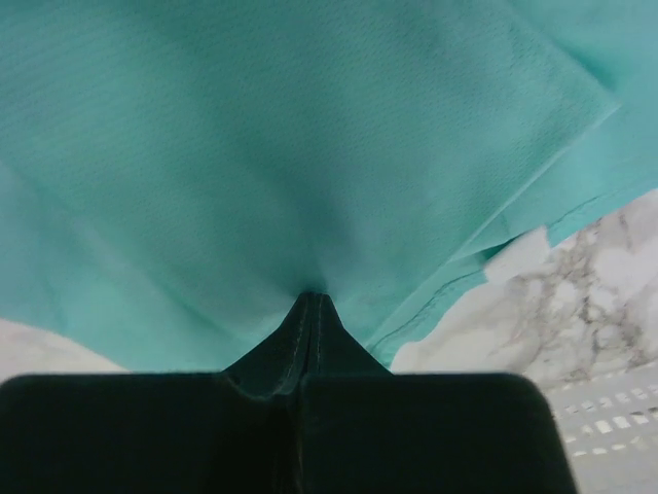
Q1. Which of the image's two halves, right or left, should you print if you want the part of the white perforated tray located at (x=607, y=416) out of the print?
(A) left
(B) right
A1. A

Q2. To put the fabric located at (x=216, y=160) at the image centre by turning the camera, should the camera turn right or left?
(A) right
(B) left
A2. B

Q3. If the robot shifts sideways to the camera's right, does it go toward or away from the white perforated tray located at (x=607, y=416)?
(A) away from
(B) toward
A3. B

Q4. Which way should the fabric located at (x=216, y=160) slide to reach the farther side edge of the photo, right or left?
(A) right
(B) left
A4. A

